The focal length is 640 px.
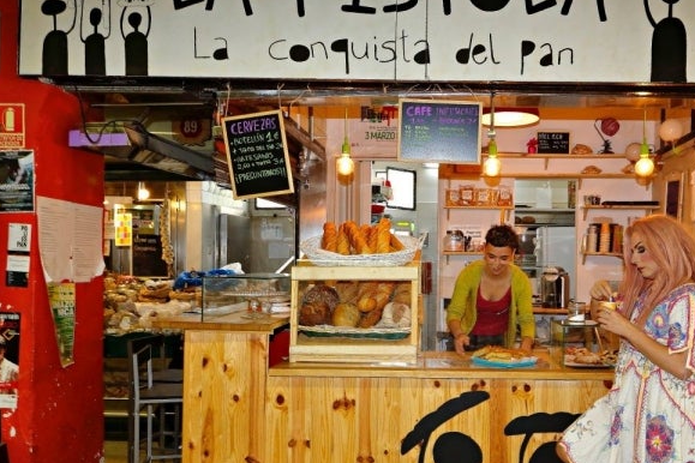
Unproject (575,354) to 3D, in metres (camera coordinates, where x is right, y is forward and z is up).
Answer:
(1.30, 3.59, -0.70)

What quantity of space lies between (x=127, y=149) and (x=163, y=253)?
4.60 metres

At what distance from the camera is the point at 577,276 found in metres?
7.81

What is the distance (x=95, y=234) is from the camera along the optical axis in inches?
174

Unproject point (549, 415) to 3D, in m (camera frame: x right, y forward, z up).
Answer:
(1.11, 3.46, -1.01)

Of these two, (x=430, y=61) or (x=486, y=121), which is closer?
(x=430, y=61)

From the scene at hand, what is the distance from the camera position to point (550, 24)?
3.58 metres

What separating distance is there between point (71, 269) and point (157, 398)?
119 cm

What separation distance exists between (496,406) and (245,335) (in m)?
1.46

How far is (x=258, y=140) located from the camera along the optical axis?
153 inches

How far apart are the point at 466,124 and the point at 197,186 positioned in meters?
5.66

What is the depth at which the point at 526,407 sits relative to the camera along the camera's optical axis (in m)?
3.48

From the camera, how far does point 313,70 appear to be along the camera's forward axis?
368cm

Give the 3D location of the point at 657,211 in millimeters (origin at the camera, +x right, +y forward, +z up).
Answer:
(3683, 7466, 236)

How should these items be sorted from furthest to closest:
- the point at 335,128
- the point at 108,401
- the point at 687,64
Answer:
the point at 335,128
the point at 108,401
the point at 687,64

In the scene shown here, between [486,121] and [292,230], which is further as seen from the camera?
[292,230]

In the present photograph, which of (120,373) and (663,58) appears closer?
(663,58)

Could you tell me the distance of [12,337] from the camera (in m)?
3.79

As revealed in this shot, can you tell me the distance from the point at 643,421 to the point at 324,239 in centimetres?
191

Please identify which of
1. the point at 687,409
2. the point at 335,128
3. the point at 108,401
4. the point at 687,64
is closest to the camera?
the point at 687,409

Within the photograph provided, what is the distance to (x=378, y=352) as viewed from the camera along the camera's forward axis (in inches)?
141

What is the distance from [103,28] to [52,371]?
2.07m

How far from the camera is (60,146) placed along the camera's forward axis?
13.1 ft
